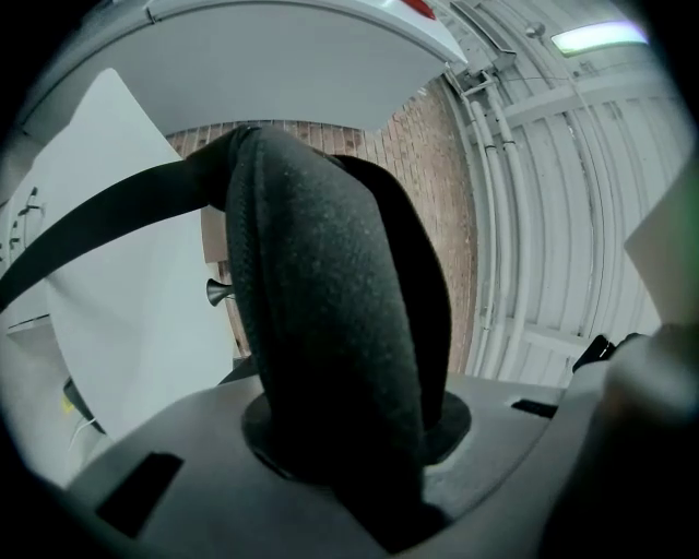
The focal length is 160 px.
Operator: So how far away from us is the spot at (243, 345) in this picture?
(1) 628 millimetres (2) 333 millimetres
Robot: (1)
Operator: The spot at (461, 301) and the spot at (243, 345): distance?
(1) 729 millimetres (2) 1503 millimetres
Robot: (2)
Operator: Is it the spot at (495, 359) or the spot at (222, 368) that's closer to the camera?
(1) the spot at (222, 368) (2) the spot at (495, 359)
Robot: (1)
Operator: I want to know how far the spot at (421, 187) is from the spot at (494, 256).
(1) 269 millimetres (2) 473 millimetres (3) 832 millimetres (4) 153 millimetres
Robot: (3)
Operator: What depth would a depth sensor at the camera report for the spot at (421, 187)?
(1) 909 millimetres (2) 509 millimetres
Robot: (1)
Operator: distance the spot at (495, 283) and the spot at (495, 359)
(1) 727 millimetres (2) 312 millimetres (3) 477 millimetres
Robot: (1)
